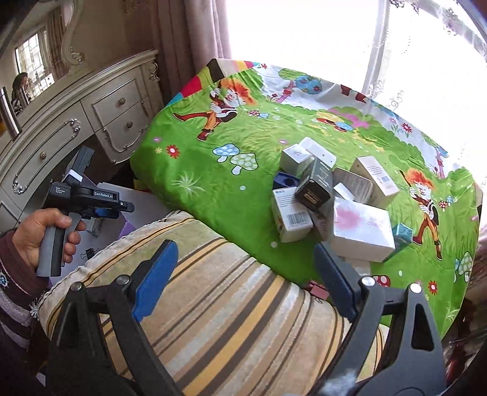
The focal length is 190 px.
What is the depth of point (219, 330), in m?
0.125
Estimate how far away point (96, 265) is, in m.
0.150
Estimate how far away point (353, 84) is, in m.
0.558
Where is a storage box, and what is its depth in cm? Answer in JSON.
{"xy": [359, 228], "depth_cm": 18.5}
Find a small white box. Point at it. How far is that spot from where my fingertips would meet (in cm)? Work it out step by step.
Where the fingertips would meet: at (248, 240), depth ≈ 12.9 cm
Small white box: at (291, 217), depth ≈ 23.8 cm
Ahead = object depth - fingertip depth = 23.8 - 12.9 = 10.9 cm
Right of the fingertips ≈ 5.8 cm
Down from the fingertips ≈ 0.1 cm
Straight-line distance = √(ahead² + right² + down²) = √(10.9² + 5.8² + 0.1²) = 12.3 cm
